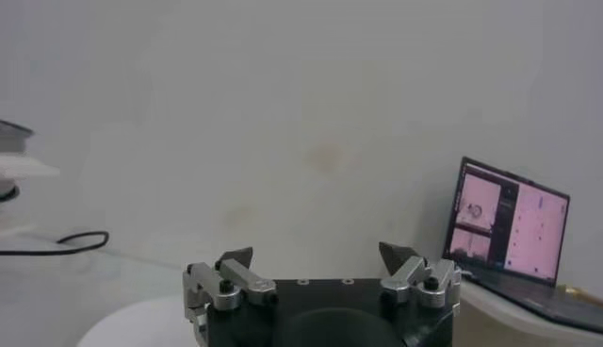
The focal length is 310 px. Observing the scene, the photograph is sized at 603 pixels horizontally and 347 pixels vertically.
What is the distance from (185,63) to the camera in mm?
668

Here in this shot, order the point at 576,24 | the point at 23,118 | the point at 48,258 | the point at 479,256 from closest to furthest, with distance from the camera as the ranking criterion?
the point at 48,258, the point at 23,118, the point at 479,256, the point at 576,24

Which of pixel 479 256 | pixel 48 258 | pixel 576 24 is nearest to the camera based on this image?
pixel 48 258

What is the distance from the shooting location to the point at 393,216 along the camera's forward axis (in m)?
0.794

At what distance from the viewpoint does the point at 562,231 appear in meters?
0.815

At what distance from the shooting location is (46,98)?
24.80 inches

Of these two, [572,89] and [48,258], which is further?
[572,89]

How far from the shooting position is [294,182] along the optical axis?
2.394ft

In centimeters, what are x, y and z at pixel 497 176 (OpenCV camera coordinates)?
(48.0, -0.6, 76.6)

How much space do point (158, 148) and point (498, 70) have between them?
89.4 cm

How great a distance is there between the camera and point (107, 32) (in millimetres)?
651

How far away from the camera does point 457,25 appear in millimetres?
807

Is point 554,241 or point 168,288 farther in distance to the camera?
point 554,241

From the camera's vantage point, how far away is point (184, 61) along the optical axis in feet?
2.190

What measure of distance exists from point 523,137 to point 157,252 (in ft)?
3.284

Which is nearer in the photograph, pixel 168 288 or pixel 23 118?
pixel 168 288

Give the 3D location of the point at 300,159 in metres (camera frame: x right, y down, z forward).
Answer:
(-0.009, -0.045, 0.730)

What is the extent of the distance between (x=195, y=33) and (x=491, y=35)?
2.506 feet

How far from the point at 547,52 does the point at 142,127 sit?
1.090 metres

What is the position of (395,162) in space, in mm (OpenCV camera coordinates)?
(231, -42, 786)

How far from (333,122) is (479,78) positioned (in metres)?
0.432

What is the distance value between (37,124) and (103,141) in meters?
0.126

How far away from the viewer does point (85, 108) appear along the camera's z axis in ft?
2.119
